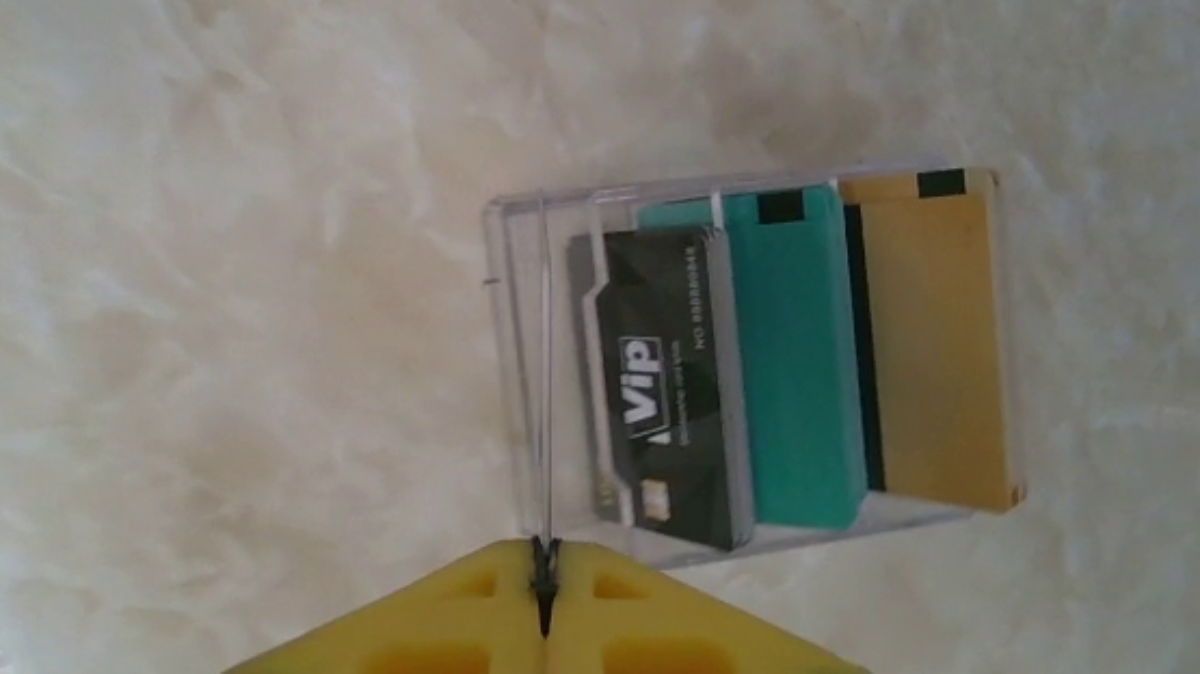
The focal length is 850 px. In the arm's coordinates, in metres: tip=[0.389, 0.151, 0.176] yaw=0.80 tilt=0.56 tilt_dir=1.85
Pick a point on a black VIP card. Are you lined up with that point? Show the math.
Black VIP card: pixel (669, 389)
Going straight down, the gripper lands at: (377, 405)
Offset right in the image ≈ 0.075 m
Offset up in the image ≈ 0.005 m
Image right, in the arm's axes = (cos(yaw), sin(yaw)) = (cos(0.80), sin(0.80)) = (0.697, 0.717)
Image up, in the arm's axes = (-sin(yaw), cos(yaw)) = (-0.717, 0.697)
Move = offset right * image right + offset up * image up = 0.075 * (0.697, 0.717) + 0.005 * (-0.717, 0.697) = (0.049, 0.057) m
New position = tip + move = (0.389, 0.151) + (0.049, 0.057) = (0.438, 0.208) m
Length of the move = sqrt(0.049^2 + 0.057^2) = 0.075 m
Lined up (within 0.02 m)? 0.075 >= 0.02, so no
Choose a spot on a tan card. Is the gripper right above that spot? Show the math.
Tan card: pixel (932, 335)
Going straight down, the gripper lands at: (377, 405)
Offset right in the image ≈ 0.142 m
Offset up in the image ≈ 0.020 m
Image right, in the arm's axes = (cos(yaw), sin(yaw)) = (cos(0.80), sin(0.80)) = (0.697, 0.717)
Image up, in the arm's axes = (-sin(yaw), cos(yaw)) = (-0.717, 0.697)
Move = offset right * image right + offset up * image up = 0.142 * (0.697, 0.717) + 0.020 * (-0.717, 0.697) = (0.085, 0.116) m
New position = tip + move = (0.389, 0.151) + (0.085, 0.116) = (0.474, 0.267) m
Length of the move = sqrt(0.085^2 + 0.116^2) = 0.144 m
Lined up (within 0.02 m)? 0.144 >= 0.02, so no
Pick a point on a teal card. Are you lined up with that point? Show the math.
Teal card: pixel (792, 357)
Going straight down, the gripper lands at: (377, 405)
Offset right in the image ≈ 0.105 m
Offset up in the image ≈ 0.014 m
Image right, in the arm's axes = (cos(yaw), sin(yaw)) = (cos(0.80), sin(0.80)) = (0.697, 0.717)
Image up, in the arm's axes = (-sin(yaw), cos(yaw)) = (-0.717, 0.697)
Move = offset right * image right + offset up * image up = 0.105 * (0.697, 0.717) + 0.014 * (-0.717, 0.697) = (0.063, 0.085) m
New position = tip + move = (0.389, 0.151) + (0.063, 0.085) = (0.452, 0.236) m
Length of the move = sqrt(0.063^2 + 0.085^2) = 0.106 m
Lined up (within 0.02 m)? 0.106 >= 0.02, so no
